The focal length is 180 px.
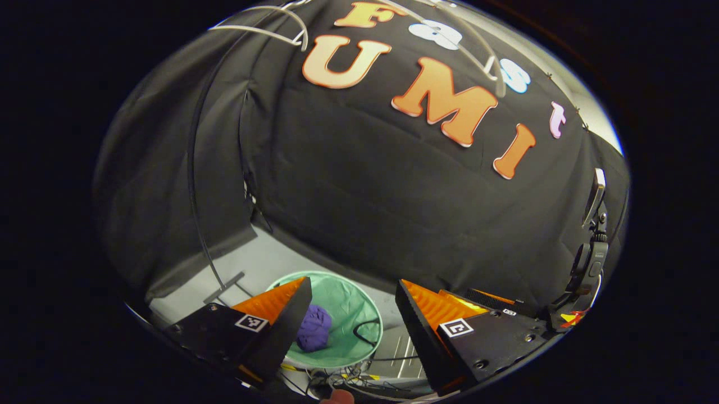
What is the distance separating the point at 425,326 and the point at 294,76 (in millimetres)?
882

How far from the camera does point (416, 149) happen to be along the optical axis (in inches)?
23.33

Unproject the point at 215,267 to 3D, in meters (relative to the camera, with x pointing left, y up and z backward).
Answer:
(0.748, -0.372, -0.657)

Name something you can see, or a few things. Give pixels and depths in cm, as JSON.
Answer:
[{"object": "grey floor", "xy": [247, 266], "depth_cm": 77.0}]

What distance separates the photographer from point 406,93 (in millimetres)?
485

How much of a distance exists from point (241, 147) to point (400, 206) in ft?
2.62

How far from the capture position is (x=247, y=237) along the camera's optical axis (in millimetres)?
897

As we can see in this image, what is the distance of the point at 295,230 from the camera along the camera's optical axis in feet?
3.17

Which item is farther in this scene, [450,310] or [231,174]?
[231,174]

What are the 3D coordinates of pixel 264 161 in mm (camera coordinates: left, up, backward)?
(473, 247, -787)

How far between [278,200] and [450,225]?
0.86 m

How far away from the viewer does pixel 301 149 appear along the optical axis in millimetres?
706

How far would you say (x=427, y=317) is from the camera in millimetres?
84

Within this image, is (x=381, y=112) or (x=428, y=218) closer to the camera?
(x=381, y=112)

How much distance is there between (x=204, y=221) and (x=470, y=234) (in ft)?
4.21

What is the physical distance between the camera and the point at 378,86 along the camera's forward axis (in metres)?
0.49

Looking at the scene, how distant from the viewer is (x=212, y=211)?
666mm
